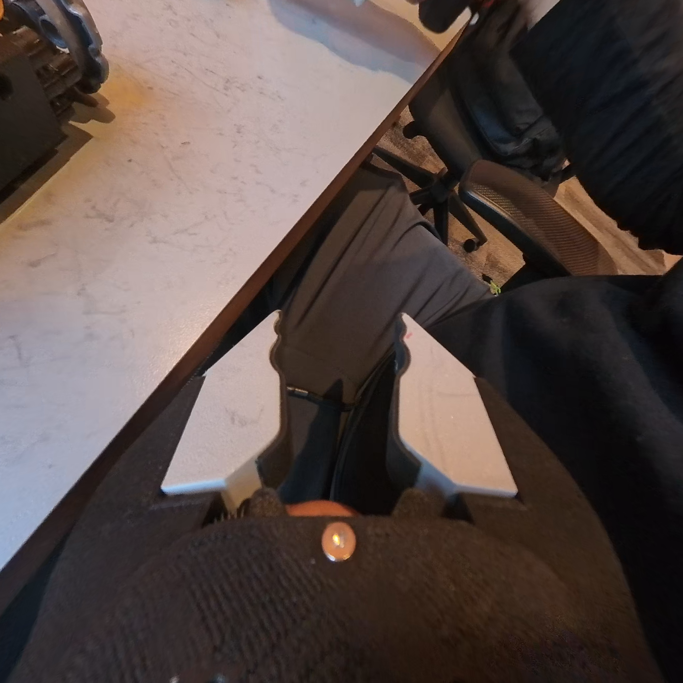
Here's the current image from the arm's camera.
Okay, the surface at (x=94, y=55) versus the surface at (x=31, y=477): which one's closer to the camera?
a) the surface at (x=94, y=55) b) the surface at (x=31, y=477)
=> b) the surface at (x=31, y=477)
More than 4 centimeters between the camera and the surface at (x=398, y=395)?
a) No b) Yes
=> b) Yes
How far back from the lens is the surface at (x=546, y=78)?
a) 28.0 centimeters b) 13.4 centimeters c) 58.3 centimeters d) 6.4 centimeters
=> a) 28.0 centimeters
